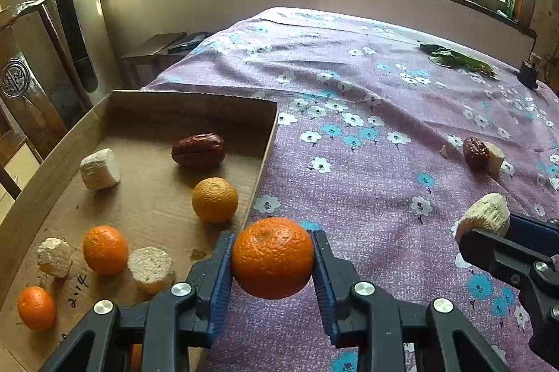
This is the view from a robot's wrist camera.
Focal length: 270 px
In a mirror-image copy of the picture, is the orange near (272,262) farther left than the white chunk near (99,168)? yes
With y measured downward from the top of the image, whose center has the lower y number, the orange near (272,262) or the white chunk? the white chunk
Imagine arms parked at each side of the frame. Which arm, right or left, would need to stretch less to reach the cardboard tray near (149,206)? left
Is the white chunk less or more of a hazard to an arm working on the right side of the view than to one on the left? less
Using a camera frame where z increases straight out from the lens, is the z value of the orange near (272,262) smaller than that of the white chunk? yes
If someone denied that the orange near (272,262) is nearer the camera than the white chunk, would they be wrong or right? wrong
